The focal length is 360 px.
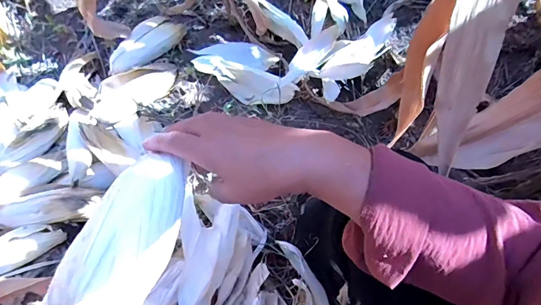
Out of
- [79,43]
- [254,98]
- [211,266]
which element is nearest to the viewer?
[211,266]

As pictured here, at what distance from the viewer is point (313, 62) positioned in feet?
3.130

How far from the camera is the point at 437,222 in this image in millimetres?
276

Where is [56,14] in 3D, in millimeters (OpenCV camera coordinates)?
(-572, -364, 1019)

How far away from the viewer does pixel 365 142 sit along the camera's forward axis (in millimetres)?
871

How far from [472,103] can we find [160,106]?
2.230ft

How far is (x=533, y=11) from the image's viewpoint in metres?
0.893

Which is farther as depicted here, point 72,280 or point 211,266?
point 211,266

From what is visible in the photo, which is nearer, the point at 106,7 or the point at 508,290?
the point at 508,290

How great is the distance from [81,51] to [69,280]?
855 millimetres

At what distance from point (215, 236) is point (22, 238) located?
395 millimetres

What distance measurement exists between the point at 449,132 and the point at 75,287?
1.309 feet

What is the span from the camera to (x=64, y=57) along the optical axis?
3.311ft

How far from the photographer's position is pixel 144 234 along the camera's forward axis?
0.946ft

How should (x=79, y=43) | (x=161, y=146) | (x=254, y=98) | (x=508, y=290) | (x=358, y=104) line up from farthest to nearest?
(x=79, y=43)
(x=254, y=98)
(x=358, y=104)
(x=161, y=146)
(x=508, y=290)

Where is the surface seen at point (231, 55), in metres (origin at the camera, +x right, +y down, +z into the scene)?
(-0.099, -0.246, 0.959)

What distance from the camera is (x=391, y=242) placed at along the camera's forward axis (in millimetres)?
275

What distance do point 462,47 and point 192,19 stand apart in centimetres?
84.0

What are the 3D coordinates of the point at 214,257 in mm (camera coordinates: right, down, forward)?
(-112, 213, 716)

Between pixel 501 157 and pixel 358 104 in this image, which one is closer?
pixel 501 157

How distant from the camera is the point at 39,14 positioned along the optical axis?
1049 mm

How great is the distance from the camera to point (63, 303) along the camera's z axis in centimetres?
27.1

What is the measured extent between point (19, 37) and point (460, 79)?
113.7cm
